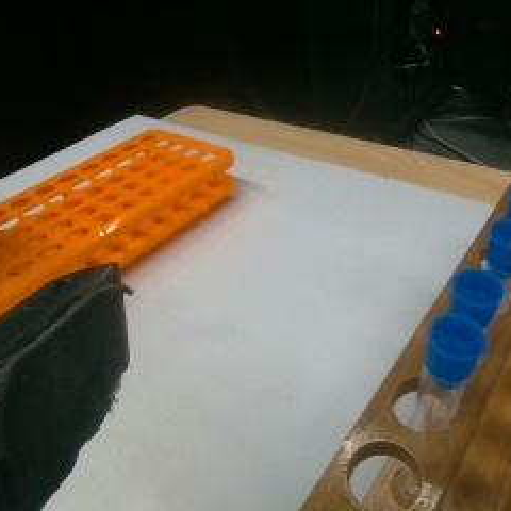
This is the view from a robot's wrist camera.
The estimated depth of the orange rack at 103,213 from the camera is 36 cm.
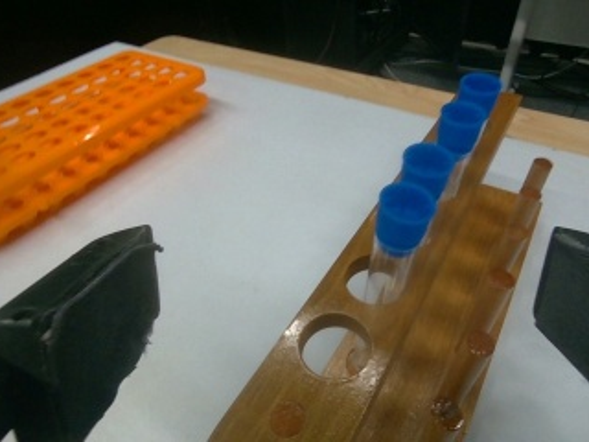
The estimated depth of the orange rack at 28,151 from the camera is 30 cm.
